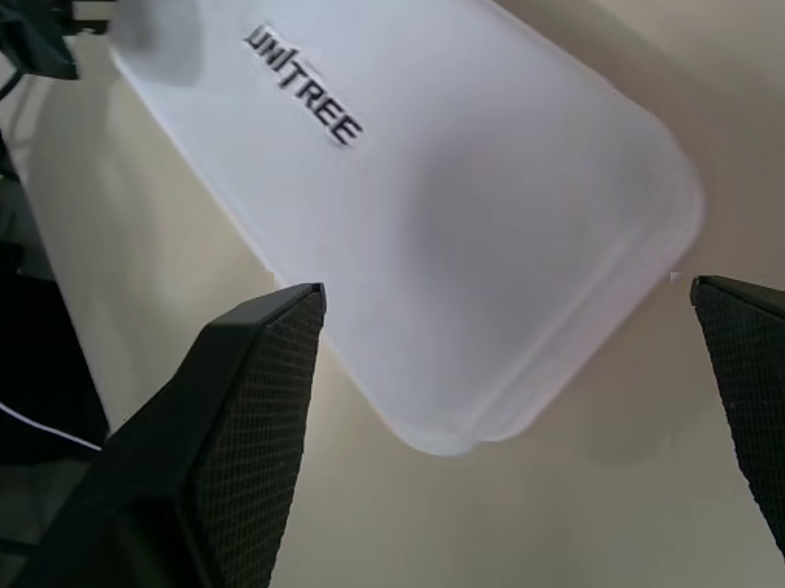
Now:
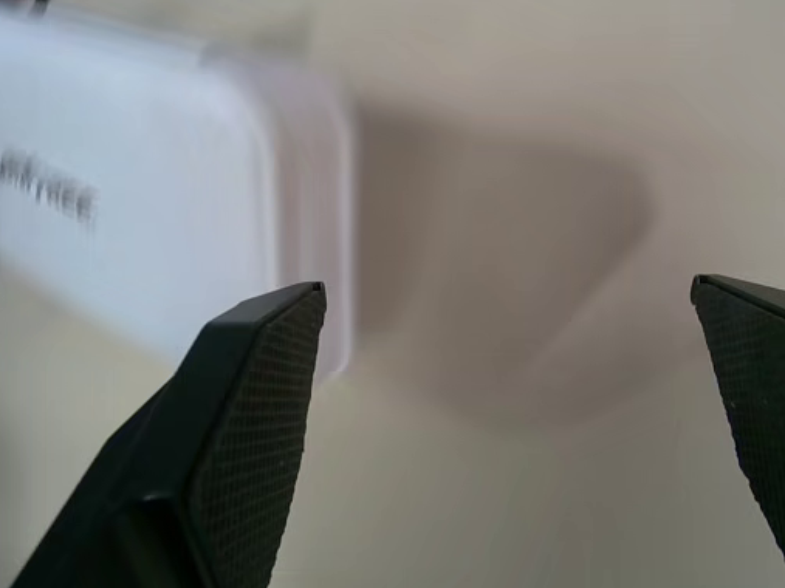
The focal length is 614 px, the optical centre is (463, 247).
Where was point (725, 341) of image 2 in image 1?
on the gripper
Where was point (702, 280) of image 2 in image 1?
on the gripper
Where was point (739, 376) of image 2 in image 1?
on the gripper
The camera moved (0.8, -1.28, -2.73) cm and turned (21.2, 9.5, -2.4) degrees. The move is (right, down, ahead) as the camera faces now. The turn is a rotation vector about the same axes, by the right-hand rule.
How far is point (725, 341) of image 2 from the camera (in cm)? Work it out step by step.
In image 1: it moves with the camera, so can't triangulate
Estimated depth ≈ 9.2 cm
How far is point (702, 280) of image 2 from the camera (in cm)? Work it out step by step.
In image 1: it moves with the camera, so can't triangulate
Estimated depth ≈ 10.2 cm
